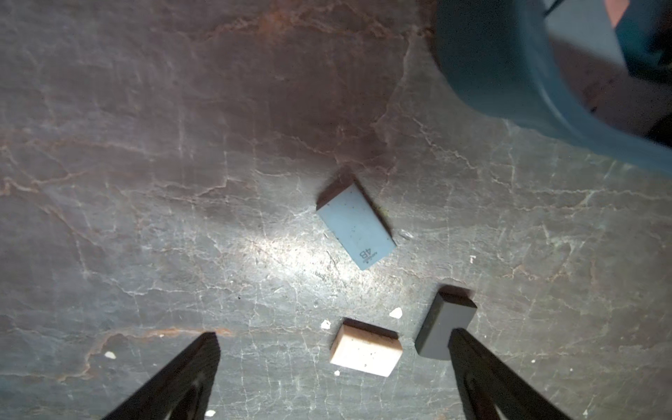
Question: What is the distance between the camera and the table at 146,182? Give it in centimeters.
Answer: 12.2 cm

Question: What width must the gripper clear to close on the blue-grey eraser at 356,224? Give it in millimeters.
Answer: 24 mm

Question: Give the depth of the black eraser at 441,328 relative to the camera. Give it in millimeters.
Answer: 155 mm

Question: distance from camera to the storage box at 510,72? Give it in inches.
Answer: 2.5 in

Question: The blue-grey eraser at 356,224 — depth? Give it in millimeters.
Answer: 127 mm

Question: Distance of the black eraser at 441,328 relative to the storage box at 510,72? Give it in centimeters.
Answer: 14.3 cm

